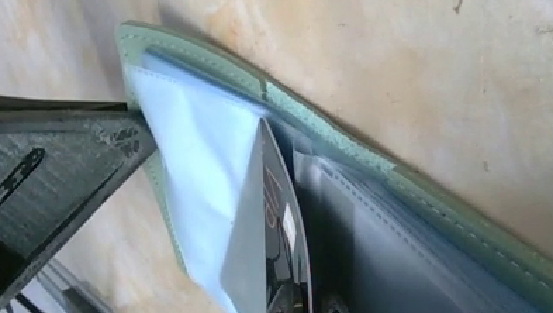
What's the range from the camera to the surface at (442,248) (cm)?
11.1 cm
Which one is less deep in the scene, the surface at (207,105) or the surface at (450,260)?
the surface at (450,260)
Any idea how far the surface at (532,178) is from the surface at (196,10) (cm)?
10.6 cm
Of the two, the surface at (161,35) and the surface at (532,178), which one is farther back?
the surface at (161,35)
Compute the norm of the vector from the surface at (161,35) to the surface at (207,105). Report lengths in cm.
2.8 cm
